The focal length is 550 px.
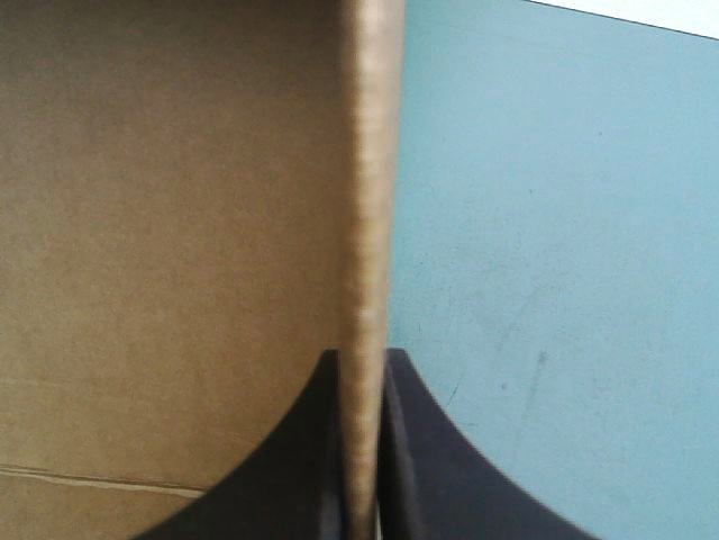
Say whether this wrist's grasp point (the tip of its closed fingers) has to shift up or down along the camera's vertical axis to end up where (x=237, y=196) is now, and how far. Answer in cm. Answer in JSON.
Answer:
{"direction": "up", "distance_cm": 4.8}

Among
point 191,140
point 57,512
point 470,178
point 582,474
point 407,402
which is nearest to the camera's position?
point 407,402

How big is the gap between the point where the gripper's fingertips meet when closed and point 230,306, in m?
0.083

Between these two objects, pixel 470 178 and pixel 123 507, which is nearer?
pixel 123 507

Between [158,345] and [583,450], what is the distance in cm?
33.0

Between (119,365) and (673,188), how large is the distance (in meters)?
0.461

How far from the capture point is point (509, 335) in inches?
17.24

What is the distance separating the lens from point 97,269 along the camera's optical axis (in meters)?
0.193

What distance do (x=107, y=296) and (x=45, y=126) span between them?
0.059 m

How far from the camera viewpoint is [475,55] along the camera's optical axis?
54.6 cm

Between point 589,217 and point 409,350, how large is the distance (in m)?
0.192

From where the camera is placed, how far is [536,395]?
41.9 cm

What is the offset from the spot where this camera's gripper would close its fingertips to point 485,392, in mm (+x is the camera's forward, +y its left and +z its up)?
(300, -96, -80)

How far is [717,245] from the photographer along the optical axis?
45.7 centimetres

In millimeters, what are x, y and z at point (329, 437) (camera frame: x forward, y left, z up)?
(83, 4, -29)

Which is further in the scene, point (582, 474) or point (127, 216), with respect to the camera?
point (582, 474)

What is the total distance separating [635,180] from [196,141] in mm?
423

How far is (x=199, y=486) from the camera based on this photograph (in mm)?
207

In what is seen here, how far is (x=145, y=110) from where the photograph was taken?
178 millimetres

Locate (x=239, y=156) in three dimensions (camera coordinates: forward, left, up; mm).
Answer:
(180, 38, 28)

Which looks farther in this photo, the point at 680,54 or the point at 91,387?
the point at 680,54

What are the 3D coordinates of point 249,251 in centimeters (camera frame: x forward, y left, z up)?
(18.7, 3.6, -0.3)

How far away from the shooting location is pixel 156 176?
183 millimetres

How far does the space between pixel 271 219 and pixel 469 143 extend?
14.15 inches

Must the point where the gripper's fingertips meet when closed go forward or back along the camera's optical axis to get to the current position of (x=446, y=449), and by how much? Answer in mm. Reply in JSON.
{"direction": "back", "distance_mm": 41}

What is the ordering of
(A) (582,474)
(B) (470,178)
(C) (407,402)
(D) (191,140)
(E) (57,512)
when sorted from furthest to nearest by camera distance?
1. (B) (470,178)
2. (A) (582,474)
3. (E) (57,512)
4. (D) (191,140)
5. (C) (407,402)

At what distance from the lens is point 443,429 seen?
8.7 centimetres
